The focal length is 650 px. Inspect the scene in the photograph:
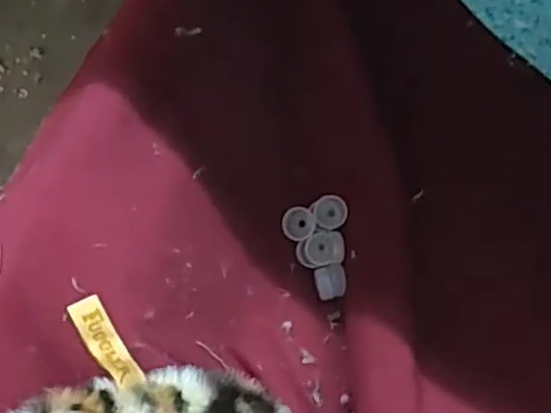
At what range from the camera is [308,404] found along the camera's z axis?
1.004 ft

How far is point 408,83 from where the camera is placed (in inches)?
12.29

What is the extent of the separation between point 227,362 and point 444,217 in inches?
5.12

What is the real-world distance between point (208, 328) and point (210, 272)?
0.090ft

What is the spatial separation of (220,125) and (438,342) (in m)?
0.153

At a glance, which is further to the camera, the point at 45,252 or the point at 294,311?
the point at 294,311

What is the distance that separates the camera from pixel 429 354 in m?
0.318

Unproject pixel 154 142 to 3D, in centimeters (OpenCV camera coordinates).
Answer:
(-5.2, -2.8, 28.0)

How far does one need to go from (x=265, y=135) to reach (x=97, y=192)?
8.9cm

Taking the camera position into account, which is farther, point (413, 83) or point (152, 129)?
point (413, 83)

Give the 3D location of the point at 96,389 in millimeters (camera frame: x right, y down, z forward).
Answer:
(-56, 57, 203)

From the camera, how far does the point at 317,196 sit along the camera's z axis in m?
0.323

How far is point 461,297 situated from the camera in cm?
32.4

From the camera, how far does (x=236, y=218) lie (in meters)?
0.318

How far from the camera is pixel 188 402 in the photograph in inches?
8.26

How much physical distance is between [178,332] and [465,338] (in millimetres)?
143

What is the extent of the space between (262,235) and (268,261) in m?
0.014

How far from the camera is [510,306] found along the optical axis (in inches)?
12.56

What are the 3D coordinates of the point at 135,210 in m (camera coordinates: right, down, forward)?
(-0.058, 0.002, 0.269)

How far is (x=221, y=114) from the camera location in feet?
1.003

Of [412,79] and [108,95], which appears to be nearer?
[108,95]
